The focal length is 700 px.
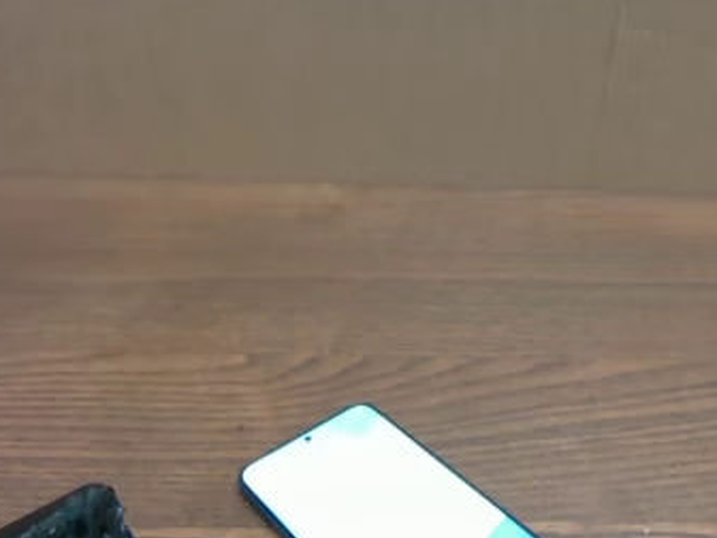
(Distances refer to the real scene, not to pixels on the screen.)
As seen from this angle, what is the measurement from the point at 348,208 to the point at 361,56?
0.124 meters

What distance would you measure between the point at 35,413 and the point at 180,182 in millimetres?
296

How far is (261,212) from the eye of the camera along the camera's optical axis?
57.6cm

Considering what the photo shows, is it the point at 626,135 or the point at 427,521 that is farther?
the point at 626,135

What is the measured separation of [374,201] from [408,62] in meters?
0.117

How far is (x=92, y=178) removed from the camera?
0.646 m

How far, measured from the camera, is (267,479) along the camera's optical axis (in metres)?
0.316

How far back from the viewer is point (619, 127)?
578mm

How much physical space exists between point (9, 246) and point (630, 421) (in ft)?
1.458

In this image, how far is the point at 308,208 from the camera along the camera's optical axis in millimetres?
583

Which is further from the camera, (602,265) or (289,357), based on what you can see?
(602,265)

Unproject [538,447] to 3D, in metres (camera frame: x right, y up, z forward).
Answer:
(0.089, -0.088, 0.332)

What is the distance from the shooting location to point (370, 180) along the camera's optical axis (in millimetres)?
625

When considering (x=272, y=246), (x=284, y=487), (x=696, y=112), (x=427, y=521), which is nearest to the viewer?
(x=427, y=521)

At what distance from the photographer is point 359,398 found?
0.372 metres

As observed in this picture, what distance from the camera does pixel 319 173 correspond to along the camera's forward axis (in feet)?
2.055

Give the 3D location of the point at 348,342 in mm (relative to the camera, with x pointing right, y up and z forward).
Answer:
(-4, -44, 418)

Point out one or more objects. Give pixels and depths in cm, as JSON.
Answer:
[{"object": "brown cardboard wall", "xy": [466, 22], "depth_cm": 55.2}]
